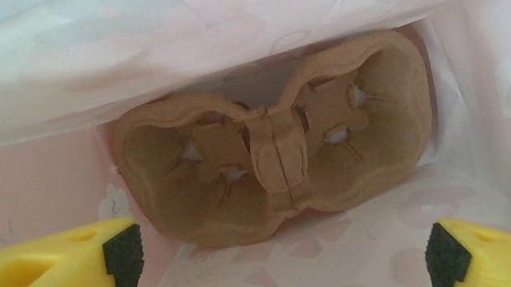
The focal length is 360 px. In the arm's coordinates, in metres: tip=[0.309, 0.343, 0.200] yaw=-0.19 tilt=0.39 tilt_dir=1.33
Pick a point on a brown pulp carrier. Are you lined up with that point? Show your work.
Brown pulp carrier: pixel (270, 157)
Going straight down, the gripper lands at: (279, 145)
Gap right in the picture ≈ -0.006 m
Gap up in the picture ≈ -0.007 m
Picture right, in the arm's axes = (cos(yaw), sin(yaw)) = (cos(-0.19), sin(-0.19)) = (0.982, -0.189)
Picture up, in the arm's axes = (-sin(yaw), cos(yaw)) = (0.189, 0.982)
Move = gap right × picture right + gap up × picture up = -0.006 × (0.982, -0.189) + (-0.007) × (0.189, 0.982) = (-0.007, -0.006) m
Goal = tip + move = (0.309, 0.343) + (-0.007, -0.006) = (0.302, 0.337) m
Length of the move = √((-0.007)² + (-0.006)²) = 0.009 m
Lined up (within 0.02 m)? 0.009 < 0.02, so yes
